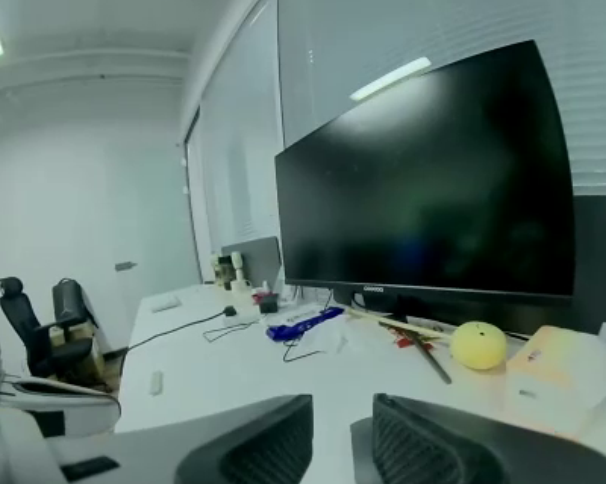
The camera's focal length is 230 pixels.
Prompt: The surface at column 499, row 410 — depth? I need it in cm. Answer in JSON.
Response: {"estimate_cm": 15.2}

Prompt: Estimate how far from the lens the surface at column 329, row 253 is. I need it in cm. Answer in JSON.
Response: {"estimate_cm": 48.4}

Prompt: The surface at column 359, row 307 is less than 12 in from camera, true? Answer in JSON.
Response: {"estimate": false}

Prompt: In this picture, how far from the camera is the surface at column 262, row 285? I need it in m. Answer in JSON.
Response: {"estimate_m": 1.050}

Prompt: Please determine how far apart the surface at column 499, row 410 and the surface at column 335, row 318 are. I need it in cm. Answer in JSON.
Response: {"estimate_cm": 37.6}

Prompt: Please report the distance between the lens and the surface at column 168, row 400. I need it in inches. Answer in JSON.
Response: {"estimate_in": 11.6}

